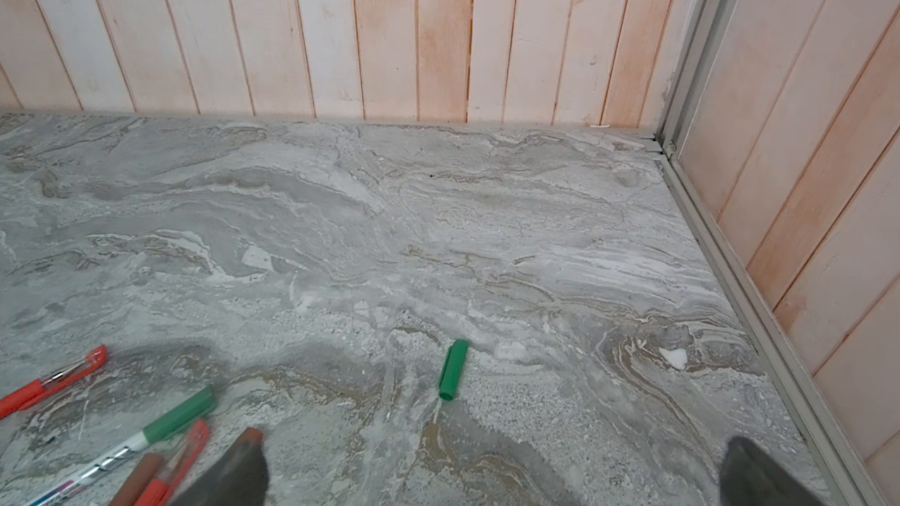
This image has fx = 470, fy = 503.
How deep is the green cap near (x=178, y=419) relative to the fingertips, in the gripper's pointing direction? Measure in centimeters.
About 15.1 centimeters.
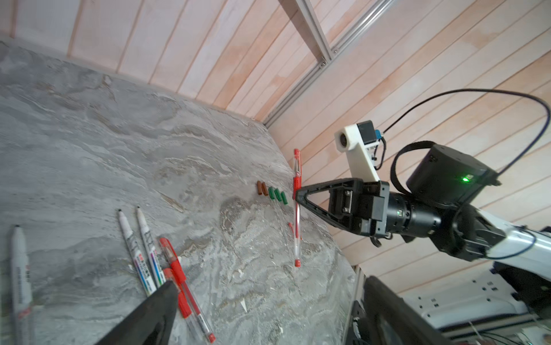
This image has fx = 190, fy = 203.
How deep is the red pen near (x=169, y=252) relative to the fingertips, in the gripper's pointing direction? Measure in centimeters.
About 13.8 centimeters.
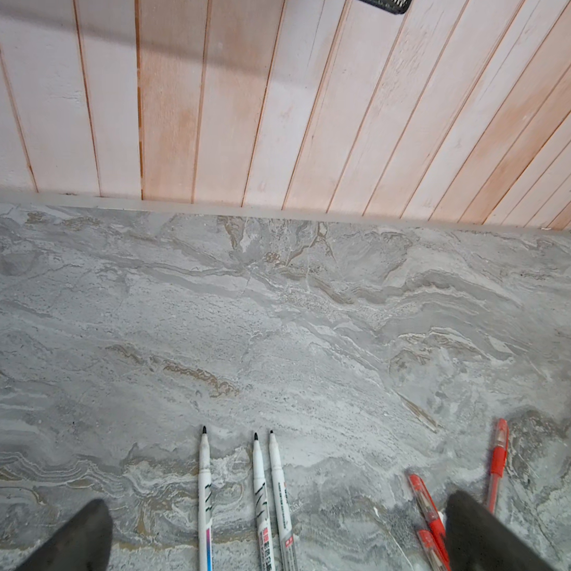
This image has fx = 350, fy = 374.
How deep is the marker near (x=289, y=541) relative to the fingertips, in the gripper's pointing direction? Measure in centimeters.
About 9.8 centimeters.
